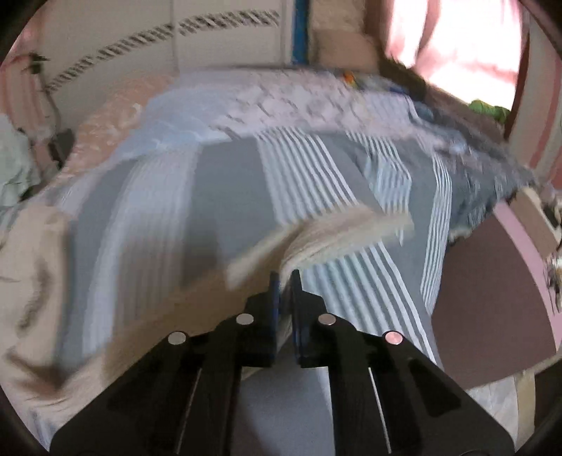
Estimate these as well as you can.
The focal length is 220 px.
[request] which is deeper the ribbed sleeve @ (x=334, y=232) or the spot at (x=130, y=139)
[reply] Looks like the spot at (x=130, y=139).
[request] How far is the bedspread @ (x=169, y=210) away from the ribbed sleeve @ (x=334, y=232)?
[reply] 0.155 m or so.
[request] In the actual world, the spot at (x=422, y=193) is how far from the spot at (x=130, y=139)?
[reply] Roughly 0.965 m in a straight line.
